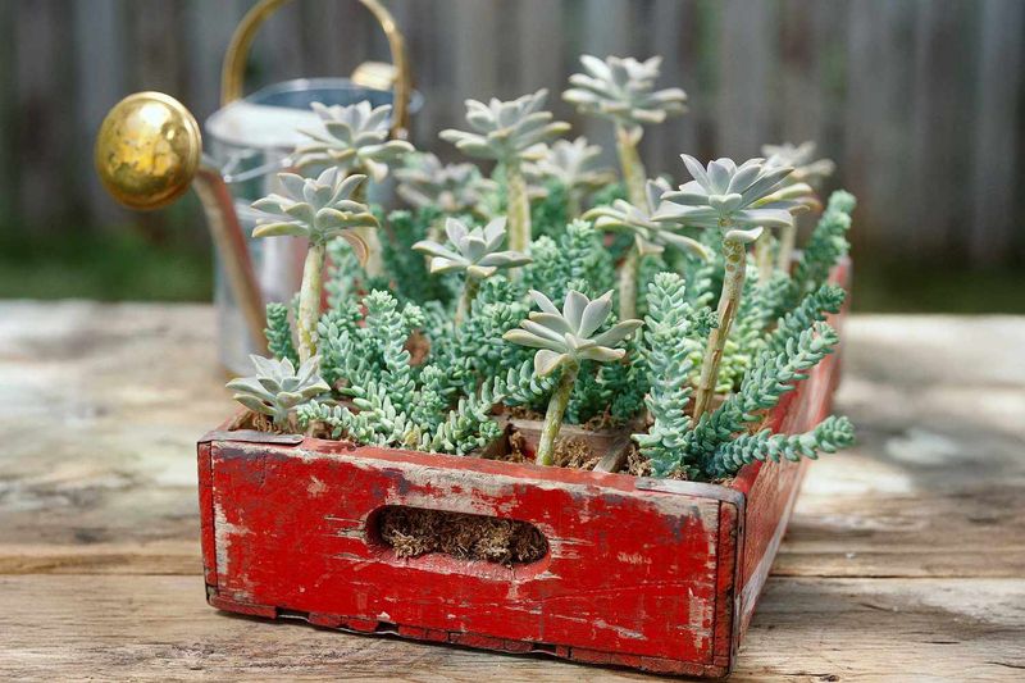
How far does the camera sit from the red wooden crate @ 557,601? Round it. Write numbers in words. Four feet.
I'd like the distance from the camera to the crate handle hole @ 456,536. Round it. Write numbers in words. Four feet.
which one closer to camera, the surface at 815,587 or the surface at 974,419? The surface at 815,587.
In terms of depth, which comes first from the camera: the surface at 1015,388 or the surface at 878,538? The surface at 878,538.
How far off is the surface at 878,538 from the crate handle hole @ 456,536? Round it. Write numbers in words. One foot.
